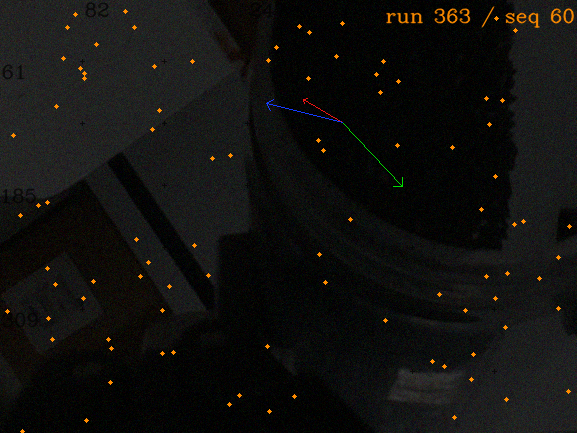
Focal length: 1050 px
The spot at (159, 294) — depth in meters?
Roughly 1.38 meters.
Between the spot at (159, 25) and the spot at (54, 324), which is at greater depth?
The spot at (54, 324).
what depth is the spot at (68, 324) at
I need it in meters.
Looks like 1.39 meters.
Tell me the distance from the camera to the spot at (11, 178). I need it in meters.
Depth: 0.71 meters.
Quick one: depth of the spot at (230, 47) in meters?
About 0.38 meters.
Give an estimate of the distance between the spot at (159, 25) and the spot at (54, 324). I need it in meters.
Somewhere around 0.87 meters.
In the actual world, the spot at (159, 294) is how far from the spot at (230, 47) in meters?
Somewhere around 1.02 meters.
